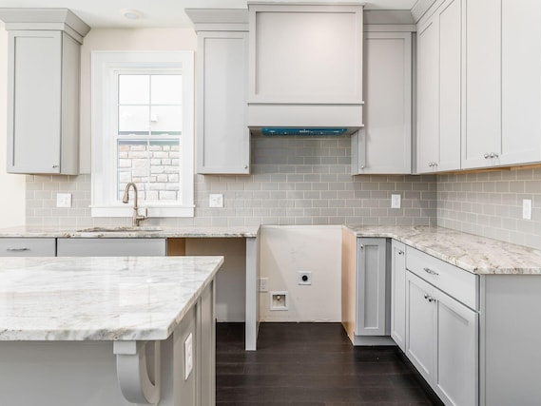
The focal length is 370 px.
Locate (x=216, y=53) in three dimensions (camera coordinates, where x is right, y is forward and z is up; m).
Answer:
(-0.46, 3.11, 1.26)

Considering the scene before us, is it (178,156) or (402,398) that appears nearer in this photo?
(402,398)

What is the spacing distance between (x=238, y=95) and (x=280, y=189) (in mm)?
931

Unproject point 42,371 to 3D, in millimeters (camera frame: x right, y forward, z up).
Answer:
(-610, 971, -450)

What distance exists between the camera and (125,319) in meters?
0.86

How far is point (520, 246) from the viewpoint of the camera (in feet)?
7.54

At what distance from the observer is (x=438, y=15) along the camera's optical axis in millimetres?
2736

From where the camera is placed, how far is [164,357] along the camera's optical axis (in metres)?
1.00

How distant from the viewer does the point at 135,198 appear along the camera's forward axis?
3.29 m

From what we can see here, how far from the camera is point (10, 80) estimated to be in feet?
9.98

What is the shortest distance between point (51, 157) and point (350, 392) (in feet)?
9.57

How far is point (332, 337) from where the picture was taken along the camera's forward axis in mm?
3131

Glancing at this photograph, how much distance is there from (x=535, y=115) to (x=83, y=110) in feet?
11.1

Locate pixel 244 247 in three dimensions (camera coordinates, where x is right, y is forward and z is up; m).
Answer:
(-0.24, 3.49, -0.42)

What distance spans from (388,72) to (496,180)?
1203 mm

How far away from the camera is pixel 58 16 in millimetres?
3018

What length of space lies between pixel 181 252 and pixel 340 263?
4.78ft

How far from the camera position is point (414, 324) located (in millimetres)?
2411

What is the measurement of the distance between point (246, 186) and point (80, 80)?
1.82m

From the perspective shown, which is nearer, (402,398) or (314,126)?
(402,398)
